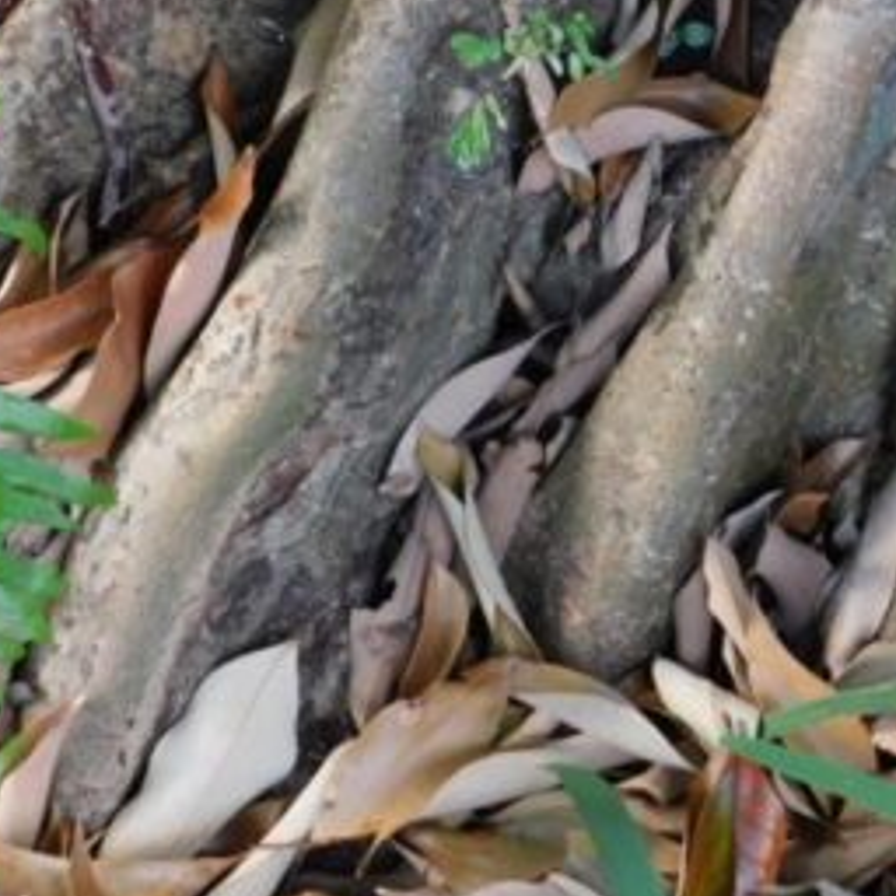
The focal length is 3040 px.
Query: How far away does the curled dry leaf @ [729, 869] sit from the point where this was shot? Reply in plain English.
Result: The camera is separated from the curled dry leaf @ [729, 869] by 1011 mm.
